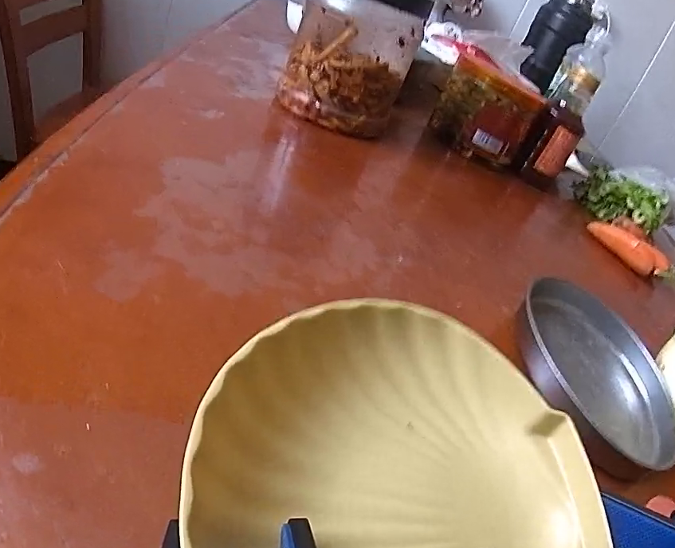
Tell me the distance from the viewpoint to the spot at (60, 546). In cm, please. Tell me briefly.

The distance between the lens and the spot at (60, 546) is 10.2cm.

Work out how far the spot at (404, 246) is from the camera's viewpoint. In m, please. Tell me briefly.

The distance from the camera to the spot at (404, 246) is 0.289m.

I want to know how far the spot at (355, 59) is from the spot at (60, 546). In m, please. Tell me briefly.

The estimated distance from the spot at (60, 546) to the spot at (355, 59) is 0.361m.

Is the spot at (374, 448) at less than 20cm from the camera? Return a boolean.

true

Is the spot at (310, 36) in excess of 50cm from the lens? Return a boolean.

false

